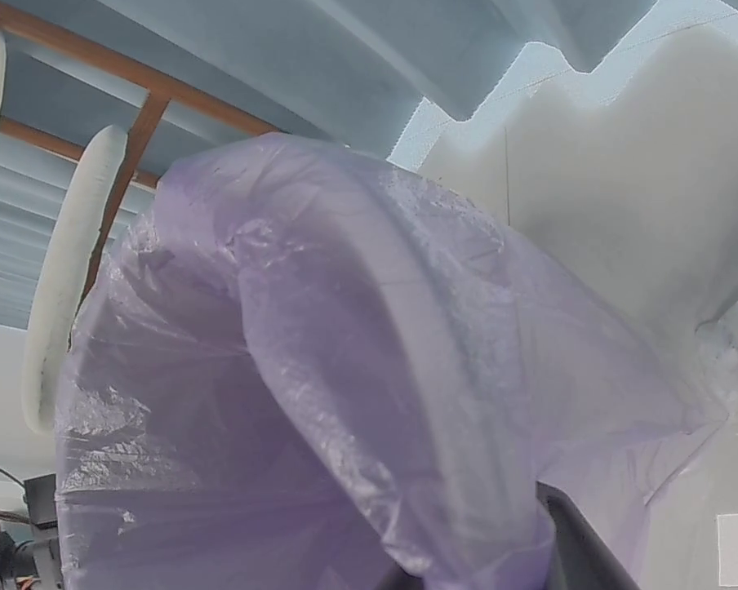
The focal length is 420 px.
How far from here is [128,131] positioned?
562 mm

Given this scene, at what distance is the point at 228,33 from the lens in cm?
51.6

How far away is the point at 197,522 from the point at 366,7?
20.83 inches

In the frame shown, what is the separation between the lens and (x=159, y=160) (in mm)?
797

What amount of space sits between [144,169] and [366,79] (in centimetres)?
46.6

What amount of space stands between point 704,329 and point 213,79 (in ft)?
2.189

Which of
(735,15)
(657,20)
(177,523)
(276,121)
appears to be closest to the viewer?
(177,523)

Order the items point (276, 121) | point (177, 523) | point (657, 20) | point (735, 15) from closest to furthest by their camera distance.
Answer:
point (177, 523), point (735, 15), point (657, 20), point (276, 121)

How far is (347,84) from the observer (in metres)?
0.648

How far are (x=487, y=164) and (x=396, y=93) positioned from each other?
22.2 cm

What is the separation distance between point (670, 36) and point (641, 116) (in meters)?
0.136

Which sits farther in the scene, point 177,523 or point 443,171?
point 443,171

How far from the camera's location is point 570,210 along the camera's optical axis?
0.478m

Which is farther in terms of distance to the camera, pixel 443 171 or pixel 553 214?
pixel 443 171

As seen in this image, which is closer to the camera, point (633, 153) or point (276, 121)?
point (633, 153)

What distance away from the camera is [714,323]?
0.302 meters

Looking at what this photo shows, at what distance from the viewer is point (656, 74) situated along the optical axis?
1.348ft

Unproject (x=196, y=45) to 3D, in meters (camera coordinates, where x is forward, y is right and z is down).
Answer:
(0.510, -0.241, -0.313)

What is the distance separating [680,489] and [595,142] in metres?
0.428

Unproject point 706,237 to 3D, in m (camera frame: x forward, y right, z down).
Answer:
(0.338, 0.342, -0.061)

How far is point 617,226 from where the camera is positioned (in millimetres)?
423

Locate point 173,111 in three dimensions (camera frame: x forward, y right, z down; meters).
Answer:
(0.687, -0.343, -0.298)

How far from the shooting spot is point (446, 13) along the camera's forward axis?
0.490 meters
